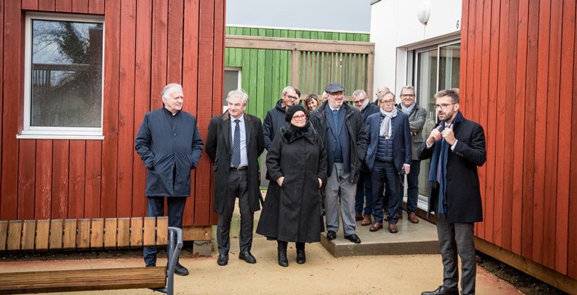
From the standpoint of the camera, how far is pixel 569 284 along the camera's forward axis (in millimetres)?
5352

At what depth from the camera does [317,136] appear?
22.6ft

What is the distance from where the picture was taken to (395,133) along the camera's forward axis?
25.7 ft

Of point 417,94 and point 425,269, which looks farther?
point 417,94

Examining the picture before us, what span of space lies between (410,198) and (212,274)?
336 cm

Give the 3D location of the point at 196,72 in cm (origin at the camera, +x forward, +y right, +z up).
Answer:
(707, -105, 85)

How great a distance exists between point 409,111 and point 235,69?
5.95 metres

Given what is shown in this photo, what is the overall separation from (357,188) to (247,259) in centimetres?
243

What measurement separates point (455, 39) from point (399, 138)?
2.02 m

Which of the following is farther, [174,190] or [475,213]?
[174,190]

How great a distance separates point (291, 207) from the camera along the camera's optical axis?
6.76 meters

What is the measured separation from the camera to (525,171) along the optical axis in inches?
233

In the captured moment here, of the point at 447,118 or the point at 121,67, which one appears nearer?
the point at 447,118

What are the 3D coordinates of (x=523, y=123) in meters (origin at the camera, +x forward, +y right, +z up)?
(5.98, 2.28, 0.23)

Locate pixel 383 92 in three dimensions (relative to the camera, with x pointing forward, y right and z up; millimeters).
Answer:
(8562, 1317, 764)

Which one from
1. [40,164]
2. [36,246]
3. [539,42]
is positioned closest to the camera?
[36,246]

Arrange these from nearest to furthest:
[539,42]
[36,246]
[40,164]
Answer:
[36,246] < [539,42] < [40,164]

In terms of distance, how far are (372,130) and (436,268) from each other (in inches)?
78.4

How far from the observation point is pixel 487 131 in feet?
22.2

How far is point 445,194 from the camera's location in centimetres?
525

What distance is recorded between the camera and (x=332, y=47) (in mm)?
11845

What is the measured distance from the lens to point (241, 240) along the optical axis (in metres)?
7.03

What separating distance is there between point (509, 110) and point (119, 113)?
165 inches
